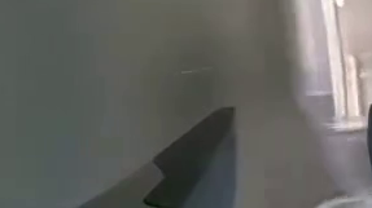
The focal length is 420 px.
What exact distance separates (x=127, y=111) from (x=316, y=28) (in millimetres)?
125

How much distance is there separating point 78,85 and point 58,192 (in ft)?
0.209

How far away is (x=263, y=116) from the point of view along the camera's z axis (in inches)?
10.19

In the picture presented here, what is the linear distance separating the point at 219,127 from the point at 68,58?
191mm

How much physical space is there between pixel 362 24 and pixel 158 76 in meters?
0.130

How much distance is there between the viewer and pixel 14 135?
27.0 cm

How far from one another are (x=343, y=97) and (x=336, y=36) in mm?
38

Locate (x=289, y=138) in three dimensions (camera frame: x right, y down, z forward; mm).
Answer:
(65, 22, 259)

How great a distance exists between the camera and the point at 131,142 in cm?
26.6

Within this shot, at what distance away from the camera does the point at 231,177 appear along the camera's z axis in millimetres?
102

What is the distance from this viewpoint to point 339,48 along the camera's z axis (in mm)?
248

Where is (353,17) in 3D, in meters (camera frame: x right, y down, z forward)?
(0.104, -0.054, 0.246)

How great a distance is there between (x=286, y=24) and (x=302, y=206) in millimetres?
115

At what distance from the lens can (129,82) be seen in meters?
0.262

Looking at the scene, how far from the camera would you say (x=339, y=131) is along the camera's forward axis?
0.835 ft

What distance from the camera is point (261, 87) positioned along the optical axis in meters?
0.257

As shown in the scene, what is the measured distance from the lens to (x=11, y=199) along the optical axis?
0.274 metres

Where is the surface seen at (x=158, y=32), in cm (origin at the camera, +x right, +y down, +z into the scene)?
(-1.5, -4.3, 25.7)
